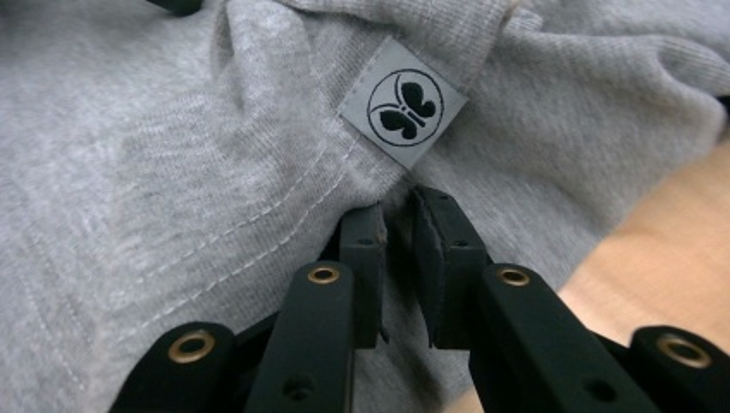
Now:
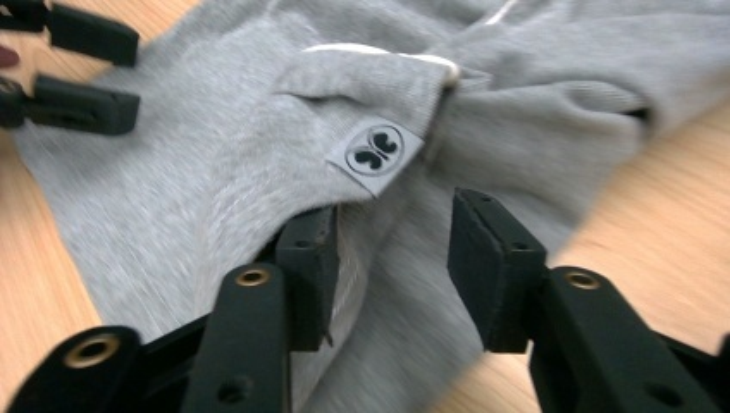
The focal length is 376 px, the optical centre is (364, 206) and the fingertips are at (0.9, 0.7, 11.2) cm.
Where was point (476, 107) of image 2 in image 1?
[523, 53]
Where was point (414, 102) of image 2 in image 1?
[458, 46]
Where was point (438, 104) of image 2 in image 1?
[490, 51]
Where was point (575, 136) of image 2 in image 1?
[648, 119]
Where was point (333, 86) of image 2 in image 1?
[337, 2]
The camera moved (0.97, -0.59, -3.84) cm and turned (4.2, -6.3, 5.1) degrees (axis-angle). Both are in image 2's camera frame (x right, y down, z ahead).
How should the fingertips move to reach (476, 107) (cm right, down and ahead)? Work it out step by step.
In image 1: (523, 53)
Lens distortion: small
Without the rotation = (523, 53) rotated by (-4.2, 6.3, -5.1) degrees = (555, 62)
Shift in x = 555 − 476 = 79 px
Pixels from centre = 555 − 364 = 191 px
Depth = (focal length × move right − pixels from centre × move ahead) ÷ shift = (376 × 0.97 − 191 × (-3.84)) ÷ 79 = (364.72 − (-733.44)) ÷ 79 = 1098.16 ÷ 79 = 13.9 cm
Right of the camera = (x − centre x) × depth ÷ focal length = (476 − 364) × 13.9 ÷ 376 = 4.1 cm
Down from the camera = (y − centre y) × depth ÷ focal length = (107 − 206) × 13.9 ÷ 376 = -3.7 cm
Offset = (right, down, depth) − fingertips = (4.1, -3.7, 13.9) − (0.9, 0.7, 11.2) = (3.2, -4.4, 2.7) cm
Is that point where the fingertips would close? no
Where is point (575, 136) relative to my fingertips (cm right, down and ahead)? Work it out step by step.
In image 1: (648, 119)
Lens distortion: small
Without the rotation = (648, 119) rotated by (-4.2, 6.3, -5.1) degrees = (704, 112)
Shift in x = 704 − 575 = 129 px
Pixels from centre = 704 − 364 = 340 px
Depth = (focal length × move right − pixels from centre × move ahead) ÷ shift = (376 × 0.97 − 340 × (-3.84)) ÷ 129 = (364.72 − (-1305.6)) ÷ 129 = 1670.32 ÷ 129 = 12.9 cm
Right of the camera = (x − centre x) × depth ÷ focal length = (575 − 364) × 12.9 ÷ 376 = 7.2 cm
Down from the camera = (y − centre y) × depth ÷ focal length = (136 − 206) × 12.9 ÷ 376 = -2.4 cm
Offset = (right, down, depth) − fingertips = (7.2, -2.4, 12.9) − (0.9, 0.7, 11.2) = (6.3, -3.1, 1.7) cm
Is that point where the fingertips would close? no
